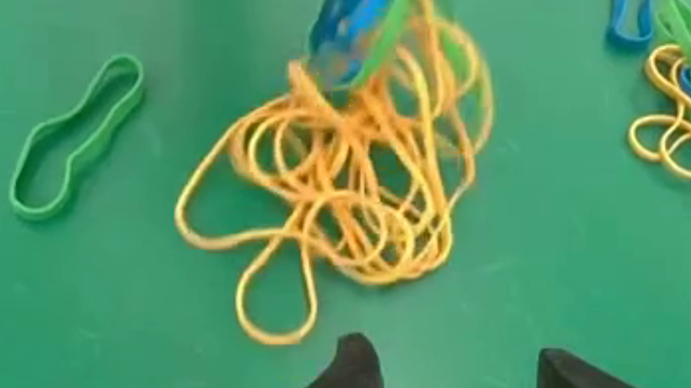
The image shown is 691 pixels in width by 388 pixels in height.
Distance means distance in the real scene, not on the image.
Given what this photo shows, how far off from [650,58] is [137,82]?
0.780 ft

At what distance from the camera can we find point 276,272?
0.228m

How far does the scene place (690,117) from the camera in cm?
29.4

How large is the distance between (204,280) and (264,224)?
0.099 ft

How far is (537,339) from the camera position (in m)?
0.223

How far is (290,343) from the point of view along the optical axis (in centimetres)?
21.3

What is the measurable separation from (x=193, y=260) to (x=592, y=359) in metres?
0.146

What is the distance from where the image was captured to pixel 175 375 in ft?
0.665

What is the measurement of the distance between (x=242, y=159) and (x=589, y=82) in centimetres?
17.1

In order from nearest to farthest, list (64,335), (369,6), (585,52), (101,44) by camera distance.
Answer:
(64,335) < (369,6) < (101,44) < (585,52)

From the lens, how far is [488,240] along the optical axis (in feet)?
0.808

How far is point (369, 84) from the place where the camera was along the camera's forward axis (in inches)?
9.95

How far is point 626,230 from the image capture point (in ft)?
0.845

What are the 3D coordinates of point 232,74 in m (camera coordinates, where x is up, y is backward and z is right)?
(0.049, -0.281, -0.046)

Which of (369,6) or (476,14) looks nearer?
(369,6)

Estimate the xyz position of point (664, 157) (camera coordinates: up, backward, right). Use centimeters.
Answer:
(1.7, -28.0, 14.3)

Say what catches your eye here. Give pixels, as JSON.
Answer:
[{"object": "single green band", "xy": [76, 137]}]

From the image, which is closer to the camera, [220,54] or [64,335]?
[64,335]
